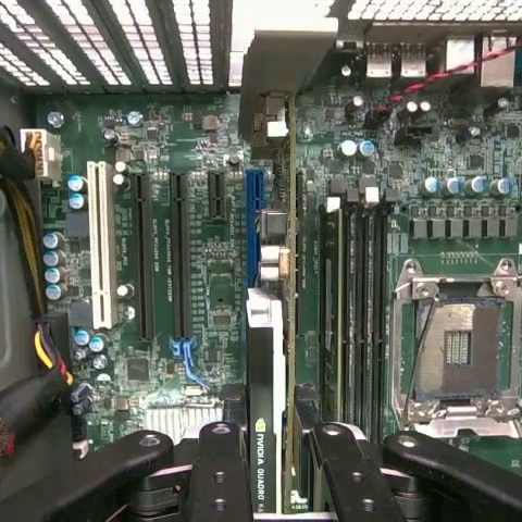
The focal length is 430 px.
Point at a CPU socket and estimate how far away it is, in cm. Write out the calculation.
Location: (464, 386)
Edges: (457, 276), (457, 433)
Size in the image = 433 - 276 = 157 px
Actual size ≈ 8.8 cm
Distance = focal length × actual size / size in the image = 430 × 8.8 / 157 = 24.1 cm
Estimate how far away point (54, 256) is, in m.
0.225
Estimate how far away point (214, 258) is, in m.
0.237
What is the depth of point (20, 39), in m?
0.162
